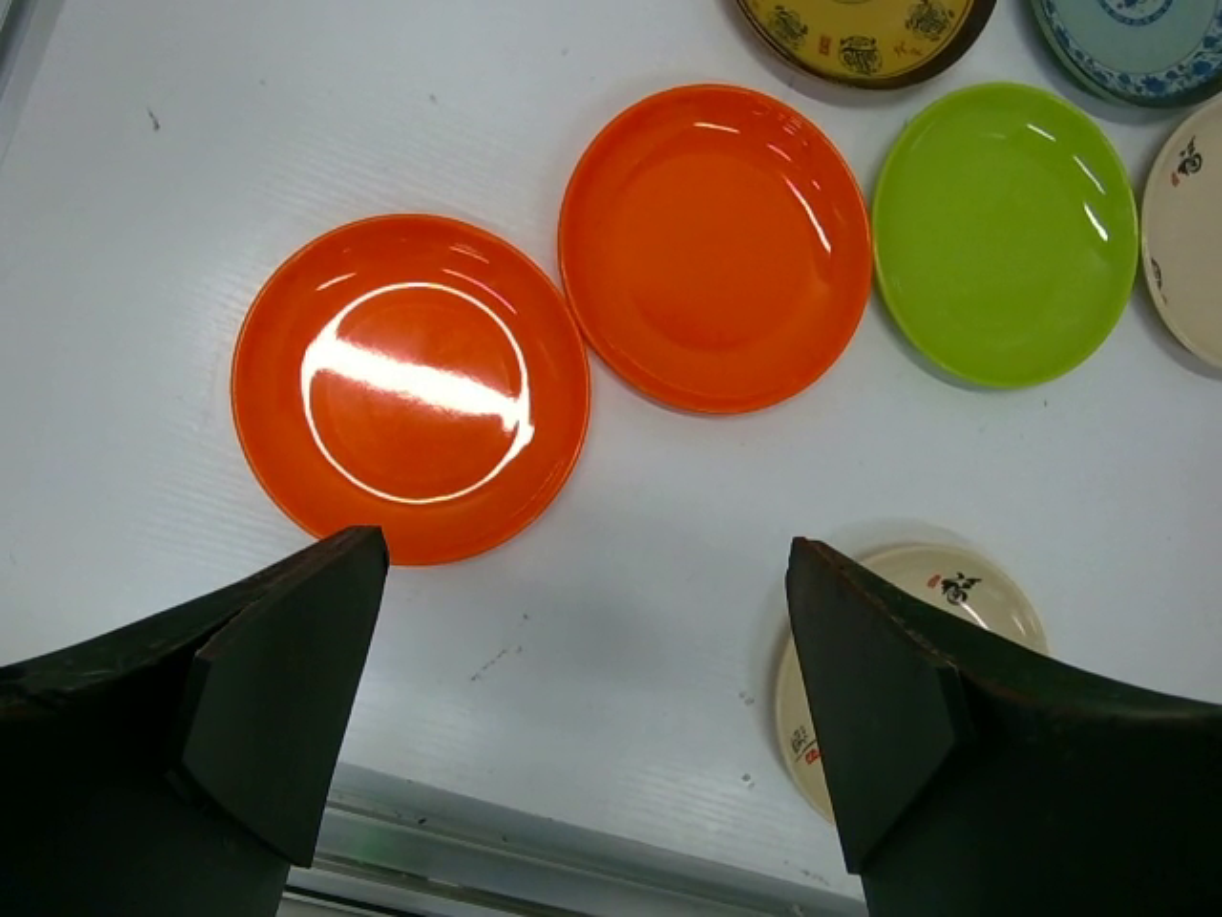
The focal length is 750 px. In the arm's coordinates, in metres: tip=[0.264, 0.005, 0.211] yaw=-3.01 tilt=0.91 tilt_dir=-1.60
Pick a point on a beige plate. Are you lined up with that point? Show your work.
Beige plate: at (1180, 209)
Where the gripper would land if lowered straight down: (513, 504)
Error right in the image ≈ 0.358 m
Error up in the image ≈ 0.160 m
Image right, in the arm's axes = (cos(yaw), sin(yaw)) = (cos(-3.01), sin(-3.01)) = (-0.991, -0.131)
Image up, in the arm's axes = (-sin(yaw), cos(yaw)) = (0.131, -0.991)
Move = error right × image right + error up × image up = 0.358 × (-0.991, -0.131) + 0.160 × (0.131, -0.991) = (-0.334, -0.205) m
Goal = tip + move = (0.264, 0.005) + (-0.334, -0.205) = (-0.070, -0.200) m
Length of the move = √((-0.334)² + (-0.205)²) = 0.392 m
Lined up (within 0.02 m)? 0.392 ≥ 0.02, so no
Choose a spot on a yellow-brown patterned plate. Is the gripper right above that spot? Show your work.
Yellow-brown patterned plate: at (860, 42)
Where the gripper would land if lowered straight down: (513, 504)
Error right in the image ≈ 0.167 m
Error up in the image ≈ 0.227 m
Image right, in the arm's axes = (cos(yaw), sin(yaw)) = (cos(-3.01), sin(-3.01)) = (-0.991, -0.131)
Image up, in the arm's axes = (-sin(yaw), cos(yaw)) = (0.131, -0.991)
Move = error right × image right + error up × image up = 0.167 × (-0.991, -0.131) + 0.227 × (0.131, -0.991) = (-0.136, -0.247) m
Goal = tip + move = (0.264, 0.005) + (-0.136, -0.247) = (0.128, -0.242) m
Length of the move = √((-0.136)² + (-0.247)²) = 0.282 m
Lined up (within 0.02 m)? 0.282 ≥ 0.02, so no
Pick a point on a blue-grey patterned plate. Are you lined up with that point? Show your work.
Blue-grey patterned plate: at (1142, 52)
Where the gripper would land if lowered straight down: (513, 504)
Error right in the image ≈ 0.330 m
Error up in the image ≈ 0.241 m
Image right, in the arm's axes = (cos(yaw), sin(yaw)) = (cos(-3.01), sin(-3.01)) = (-0.991, -0.131)
Image up, in the arm's axes = (-sin(yaw), cos(yaw)) = (0.131, -0.991)
Move = error right × image right + error up × image up = 0.330 × (-0.991, -0.131) + 0.241 × (0.131, -0.991) = (-0.295, -0.282) m
Goal = tip + move = (0.264, 0.005) + (-0.295, -0.282) = (-0.031, -0.277) m
Length of the move = √((-0.295)² + (-0.282)²) = 0.408 m
Lined up (within 0.02 m)? 0.408 ≥ 0.02, so no
